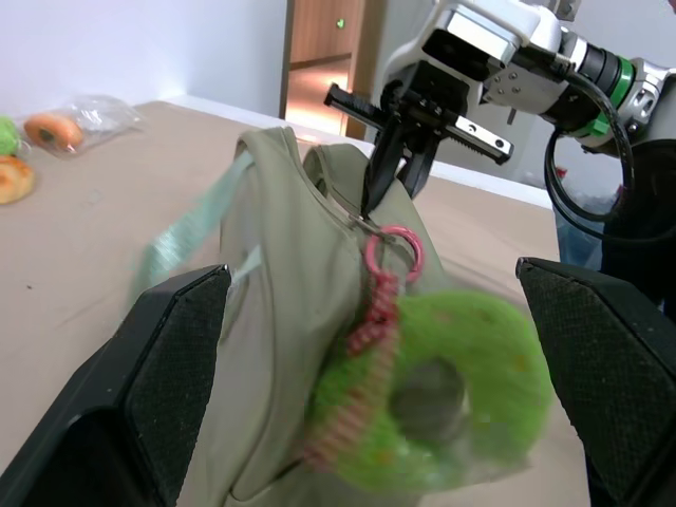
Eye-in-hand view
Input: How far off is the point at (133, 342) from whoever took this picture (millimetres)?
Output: Approximately 66 millimetres
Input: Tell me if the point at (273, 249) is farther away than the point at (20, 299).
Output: No
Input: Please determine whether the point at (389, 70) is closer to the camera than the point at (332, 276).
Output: No
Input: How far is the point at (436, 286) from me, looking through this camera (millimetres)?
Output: Approximately 225 millimetres
